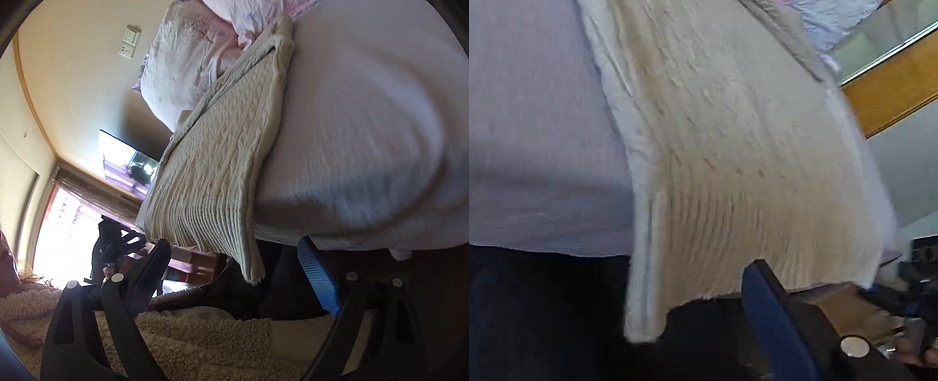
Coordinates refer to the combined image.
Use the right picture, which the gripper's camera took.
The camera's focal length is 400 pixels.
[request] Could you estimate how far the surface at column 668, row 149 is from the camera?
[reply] 0.135 m
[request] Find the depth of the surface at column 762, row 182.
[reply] 0.197 m
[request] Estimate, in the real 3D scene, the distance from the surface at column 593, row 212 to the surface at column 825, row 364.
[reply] 0.081 m
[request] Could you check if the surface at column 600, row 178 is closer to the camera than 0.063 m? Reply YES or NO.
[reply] NO
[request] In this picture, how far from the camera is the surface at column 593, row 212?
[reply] 0.122 m
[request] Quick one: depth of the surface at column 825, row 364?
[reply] 0.082 m
